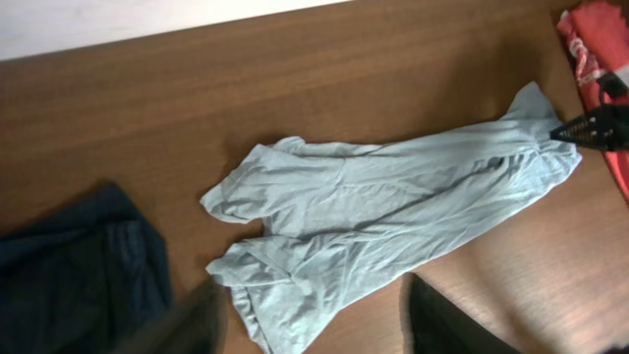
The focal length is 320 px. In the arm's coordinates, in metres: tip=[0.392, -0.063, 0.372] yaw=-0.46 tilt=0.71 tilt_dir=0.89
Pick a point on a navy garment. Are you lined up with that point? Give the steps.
Navy garment: pixel (85, 280)
Going straight down, the gripper lands at: (266, 261)
Offset right in the picture ≈ -0.209 m
Offset up in the picture ≈ -0.022 m
Picture right, in the arm's axes = (cos(yaw), sin(yaw)) = (cos(-0.46), sin(-0.46)) = (0.896, -0.444)
Picture up, in the arm's axes = (-sin(yaw), cos(yaw)) = (0.444, 0.896)
Move = offset right · picture right + offset up · picture up = -0.209 · (0.896, -0.444) + (-0.022) · (0.444, 0.896) = (-0.197, 0.073) m
Goal = tip + move = (0.392, -0.063) + (-0.197, 0.073) = (0.195, 0.010) m
Distance to move = √((-0.197)² + 0.073²) = 0.210 m
Lined up (within 0.02 m)? 0.210 ≥ 0.02, so no
